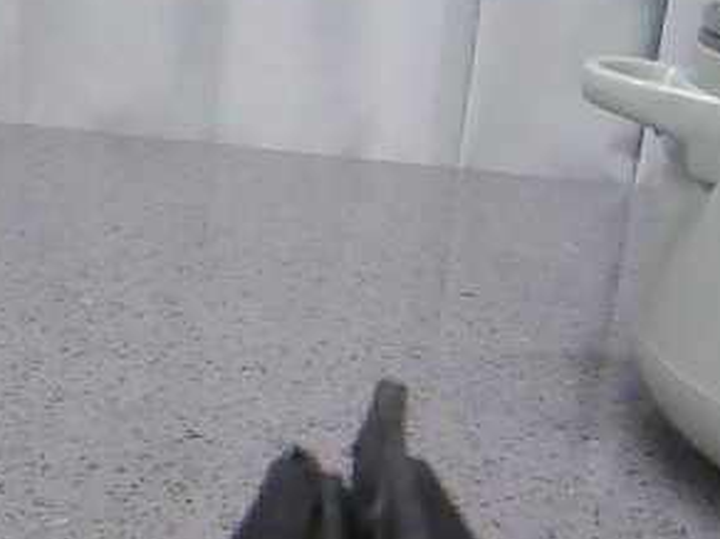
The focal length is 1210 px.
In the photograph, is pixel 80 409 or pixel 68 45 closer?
pixel 80 409

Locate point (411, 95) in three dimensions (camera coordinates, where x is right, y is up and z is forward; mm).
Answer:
(34, 113, 787)

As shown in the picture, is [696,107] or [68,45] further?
[68,45]

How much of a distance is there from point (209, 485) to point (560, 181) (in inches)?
18.66

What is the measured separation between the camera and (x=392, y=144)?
2.626ft

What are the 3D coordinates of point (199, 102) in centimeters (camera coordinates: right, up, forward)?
(-10.5, 10.9, 79.1)

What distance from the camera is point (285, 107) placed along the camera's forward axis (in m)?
0.793

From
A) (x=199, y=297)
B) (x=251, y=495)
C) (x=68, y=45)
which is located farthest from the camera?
(x=68, y=45)

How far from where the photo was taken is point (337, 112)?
79.4cm

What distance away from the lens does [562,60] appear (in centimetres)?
77.2

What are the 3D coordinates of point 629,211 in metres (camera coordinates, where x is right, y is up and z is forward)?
(0.158, 0.034, 0.710)

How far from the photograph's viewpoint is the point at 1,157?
70.9cm

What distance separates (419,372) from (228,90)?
1.274 feet

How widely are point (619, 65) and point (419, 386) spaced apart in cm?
13.2

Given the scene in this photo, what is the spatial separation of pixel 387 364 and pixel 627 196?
1.133ft

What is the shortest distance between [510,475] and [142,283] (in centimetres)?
21.0

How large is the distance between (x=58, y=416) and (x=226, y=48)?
0.436 meters

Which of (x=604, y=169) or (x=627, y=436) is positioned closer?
(x=627, y=436)

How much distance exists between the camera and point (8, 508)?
330mm

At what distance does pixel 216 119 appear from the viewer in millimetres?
795

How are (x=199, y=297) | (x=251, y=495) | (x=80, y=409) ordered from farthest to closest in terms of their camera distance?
(x=199, y=297) → (x=80, y=409) → (x=251, y=495)

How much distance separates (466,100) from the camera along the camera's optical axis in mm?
785

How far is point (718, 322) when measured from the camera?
0.348m
